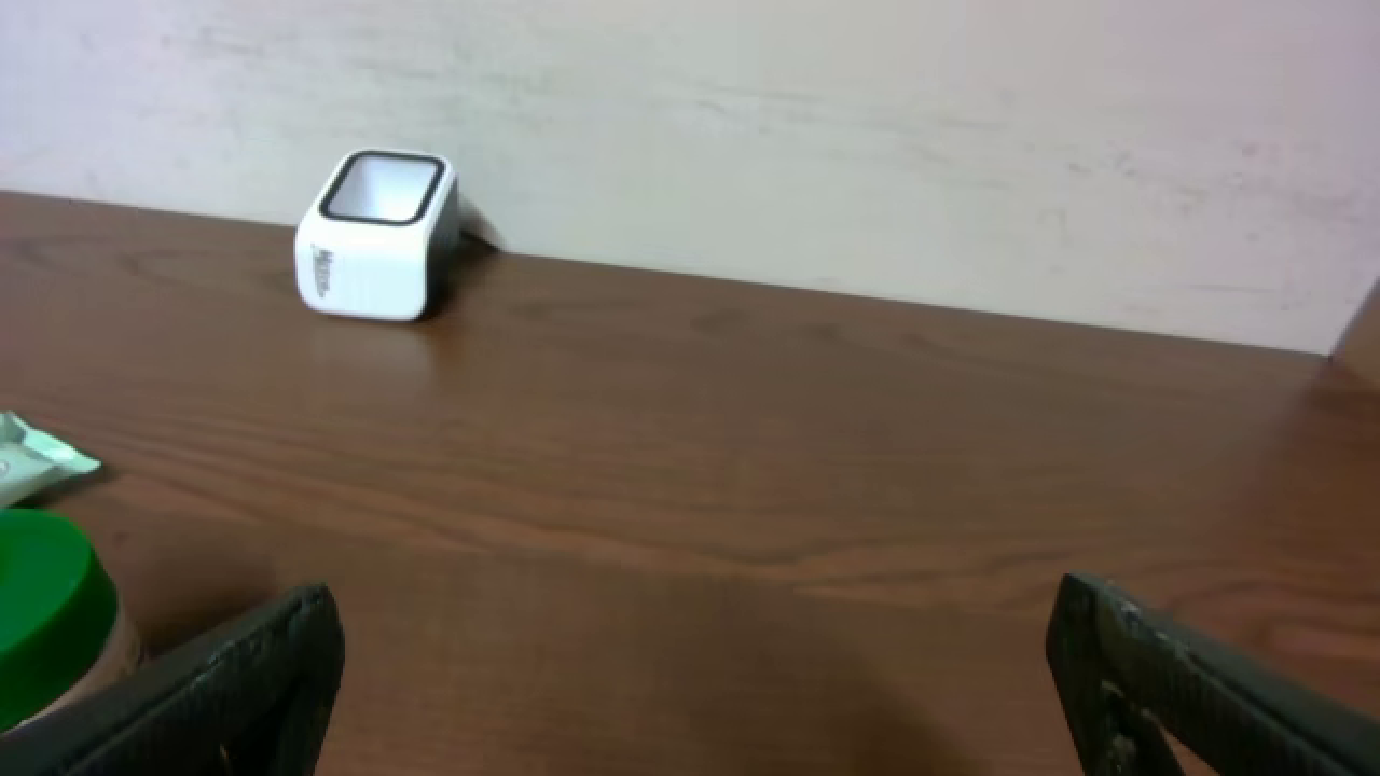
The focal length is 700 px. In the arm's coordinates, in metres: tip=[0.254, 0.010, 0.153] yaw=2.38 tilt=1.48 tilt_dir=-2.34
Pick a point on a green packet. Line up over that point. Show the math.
Green packet: at (39, 462)
Spot straight below the gripper: below the image
Gap right in the image ~ -0.281 m
Gap up in the image ~ 0.186 m
Image right, in the arm's axes = (cos(yaw), sin(yaw)) = (cos(2.38), sin(2.38)) = (-0.724, 0.690)
Image up, in the arm's axes = (-sin(yaw), cos(yaw)) = (-0.690, -0.724)
Move = gap right * image right + gap up * image up = -0.281 * (-0.724, 0.690) + 0.186 * (-0.690, -0.724) = (0.075, -0.329) m
Target = tip + move = (0.254, 0.010) + (0.075, -0.329) = (0.329, -0.319) m
Distance to move = sqrt(0.075**2 + (-0.329)**2) = 0.337 m
Already lined up (within 0.02 m)? 0.337 >= 0.02, so no
